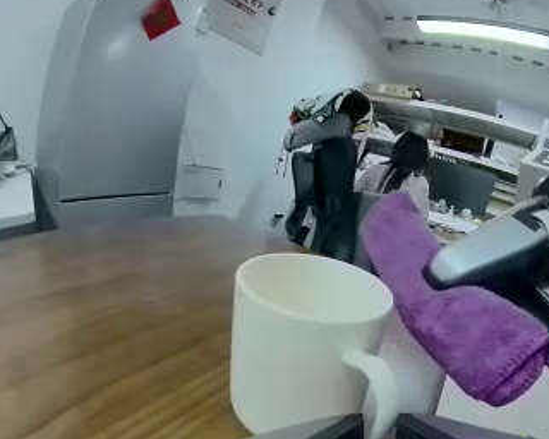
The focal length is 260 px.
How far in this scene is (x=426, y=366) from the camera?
0.636ft

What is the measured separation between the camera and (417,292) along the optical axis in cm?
12.8

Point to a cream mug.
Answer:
[307,343]

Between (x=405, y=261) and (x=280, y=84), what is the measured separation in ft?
7.520

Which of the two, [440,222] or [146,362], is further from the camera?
[440,222]

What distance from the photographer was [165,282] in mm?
320

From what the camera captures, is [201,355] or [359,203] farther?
[359,203]

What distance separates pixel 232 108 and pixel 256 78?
12.14 inches

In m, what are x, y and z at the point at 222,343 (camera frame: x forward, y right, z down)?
(0.217, -0.051, 0.104)

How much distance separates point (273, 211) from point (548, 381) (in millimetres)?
2790

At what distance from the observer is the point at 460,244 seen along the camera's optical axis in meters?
0.122

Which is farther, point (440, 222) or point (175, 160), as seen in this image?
point (440, 222)

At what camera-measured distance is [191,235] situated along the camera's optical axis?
1.674 ft

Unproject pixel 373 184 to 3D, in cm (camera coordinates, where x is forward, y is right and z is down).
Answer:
(142.4, 54.0, -21.7)

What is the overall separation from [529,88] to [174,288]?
400.0cm

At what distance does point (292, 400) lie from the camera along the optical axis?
10.6 cm

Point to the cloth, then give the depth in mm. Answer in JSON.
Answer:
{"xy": [448, 300], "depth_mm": 109}

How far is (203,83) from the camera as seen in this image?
1692 mm

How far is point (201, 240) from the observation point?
19.25 inches
